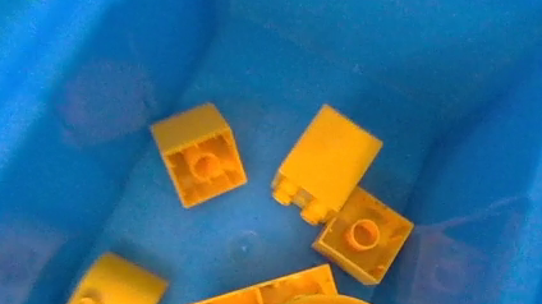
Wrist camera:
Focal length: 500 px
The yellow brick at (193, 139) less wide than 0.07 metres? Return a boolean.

True

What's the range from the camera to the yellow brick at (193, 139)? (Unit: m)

0.219

